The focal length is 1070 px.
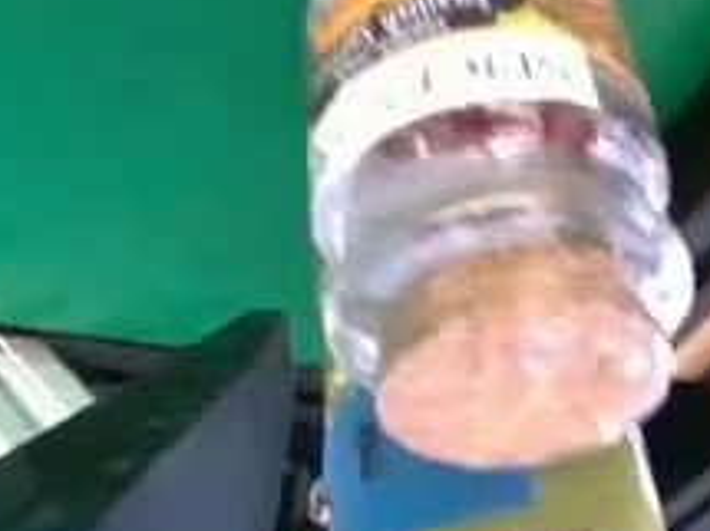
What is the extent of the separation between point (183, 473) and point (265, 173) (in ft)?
0.343

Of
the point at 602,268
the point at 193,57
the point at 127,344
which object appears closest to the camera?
the point at 602,268

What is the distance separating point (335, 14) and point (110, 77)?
4.5cm

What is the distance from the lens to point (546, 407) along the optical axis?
115mm

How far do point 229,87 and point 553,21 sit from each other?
2.38 inches

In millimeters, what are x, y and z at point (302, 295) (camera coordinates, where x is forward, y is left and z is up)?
(205, 9, -5)

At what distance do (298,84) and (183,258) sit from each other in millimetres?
48

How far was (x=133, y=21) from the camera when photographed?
149 mm

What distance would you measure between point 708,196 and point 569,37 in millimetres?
60

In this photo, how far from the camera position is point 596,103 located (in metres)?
0.112

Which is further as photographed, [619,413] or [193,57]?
[193,57]

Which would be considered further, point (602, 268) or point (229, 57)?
point (229, 57)

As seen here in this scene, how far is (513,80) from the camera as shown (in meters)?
0.109

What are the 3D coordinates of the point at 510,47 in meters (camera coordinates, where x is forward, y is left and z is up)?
(0.111, -0.017, 0.023)

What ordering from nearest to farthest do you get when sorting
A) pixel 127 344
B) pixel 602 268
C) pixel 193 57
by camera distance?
pixel 602 268 → pixel 193 57 → pixel 127 344

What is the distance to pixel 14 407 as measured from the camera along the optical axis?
20.1 centimetres

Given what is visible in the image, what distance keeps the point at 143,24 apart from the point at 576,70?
2.56 inches

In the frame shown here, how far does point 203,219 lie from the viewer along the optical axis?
0.186 meters

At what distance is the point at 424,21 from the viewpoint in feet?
0.376

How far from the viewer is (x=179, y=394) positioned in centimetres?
8.5

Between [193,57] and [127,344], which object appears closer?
[193,57]

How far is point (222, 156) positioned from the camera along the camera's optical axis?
0.173 metres

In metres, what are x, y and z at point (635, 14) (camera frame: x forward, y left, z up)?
(0.152, -0.041, 0.037)
